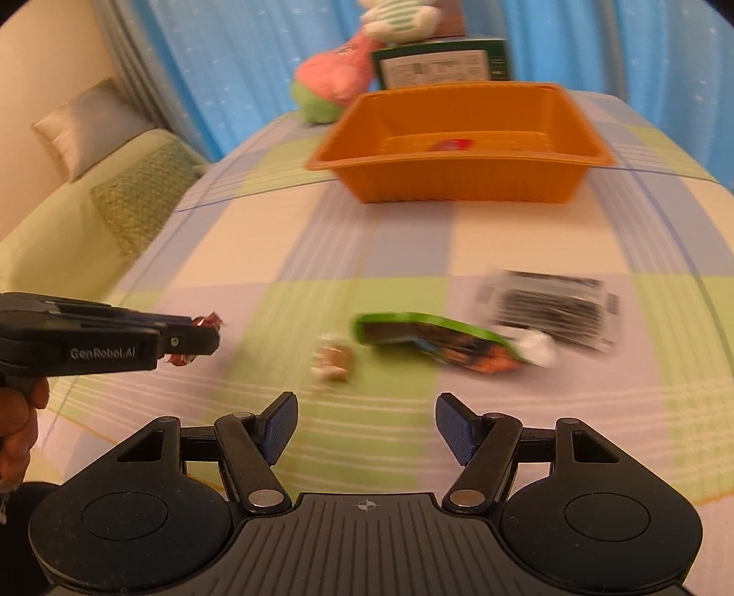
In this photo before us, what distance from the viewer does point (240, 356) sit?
9.56 inches

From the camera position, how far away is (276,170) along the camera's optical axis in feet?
1.49

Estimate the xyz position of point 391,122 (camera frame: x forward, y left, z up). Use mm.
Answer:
(407, -34, 260)

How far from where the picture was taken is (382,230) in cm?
30.0

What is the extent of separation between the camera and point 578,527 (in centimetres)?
4.3

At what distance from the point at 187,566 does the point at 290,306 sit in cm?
23.5

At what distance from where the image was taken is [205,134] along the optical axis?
1.20 m

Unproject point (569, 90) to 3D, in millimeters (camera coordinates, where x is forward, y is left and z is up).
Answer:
(502, -421, 470)

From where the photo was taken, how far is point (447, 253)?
10.30 inches

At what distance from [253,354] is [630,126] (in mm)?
608

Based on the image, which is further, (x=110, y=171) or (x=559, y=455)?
(x=110, y=171)

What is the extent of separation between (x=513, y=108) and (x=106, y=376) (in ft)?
1.81

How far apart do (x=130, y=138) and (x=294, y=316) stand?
1419 mm

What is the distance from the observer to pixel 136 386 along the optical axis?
0.25 m

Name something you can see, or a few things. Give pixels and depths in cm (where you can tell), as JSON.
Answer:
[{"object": "green snack packet", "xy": [435, 339], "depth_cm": 18.3}, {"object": "small brown candy", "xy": [333, 360], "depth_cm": 20.8}, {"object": "black-and-clear packet", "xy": [550, 306]}, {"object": "white plush", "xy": [398, 19]}]

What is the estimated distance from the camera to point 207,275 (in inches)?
12.81

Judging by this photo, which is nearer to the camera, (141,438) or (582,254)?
(141,438)

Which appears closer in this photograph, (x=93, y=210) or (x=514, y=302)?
(x=514, y=302)
